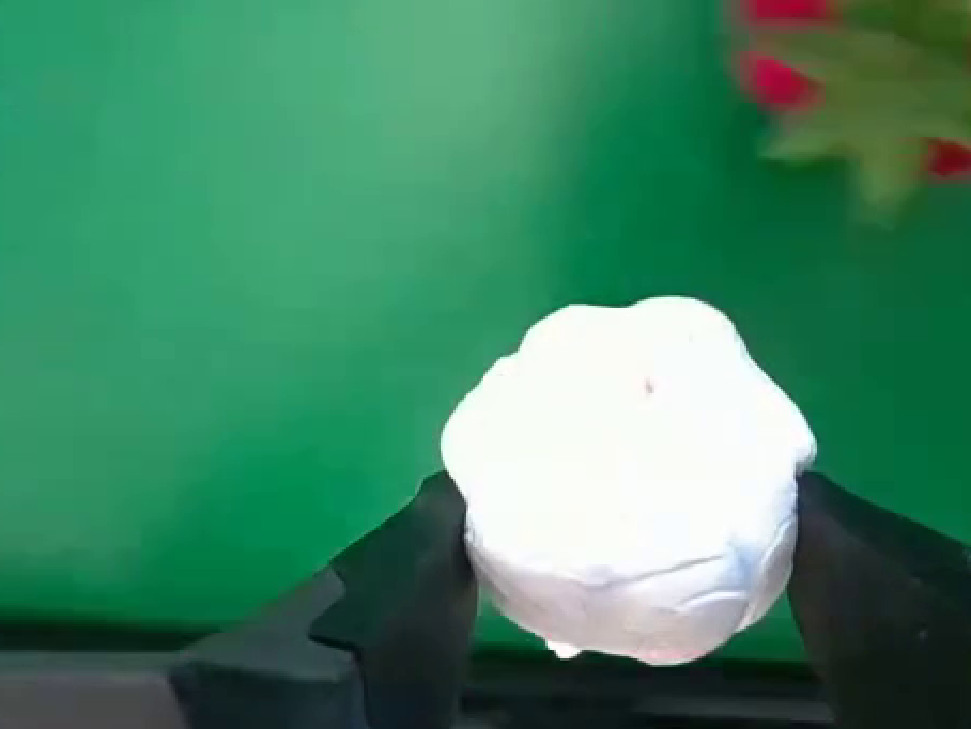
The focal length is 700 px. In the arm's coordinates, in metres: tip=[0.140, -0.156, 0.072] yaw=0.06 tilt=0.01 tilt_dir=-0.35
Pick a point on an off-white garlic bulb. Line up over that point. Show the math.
Off-white garlic bulb: pixel (629, 471)
Where the gripper would land: (621, 512)
Gap right in the picture ≈ -0.001 m
Gap up in the picture ≈ 0.016 m
Picture right, in the arm's axes = (cos(yaw), sin(yaw)) = (cos(0.06), sin(0.06)) = (0.998, 0.060)
Picture up, in the arm's axes = (-sin(yaw), cos(yaw)) = (-0.060, 0.998)
Move = gap right · picture right + gap up · picture up = -0.001 · (0.998, 0.060) + 0.016 · (-0.060, 0.998) = (-0.002, 0.016) m
Target = tip + move = (0.140, -0.156) + (-0.002, 0.016) = (0.138, -0.140) m
Length of the move = √((-0.002)² + 0.016²) = 0.016 m
Lined up already (within 0.02 m)? 0.016 < 0.02, so yes
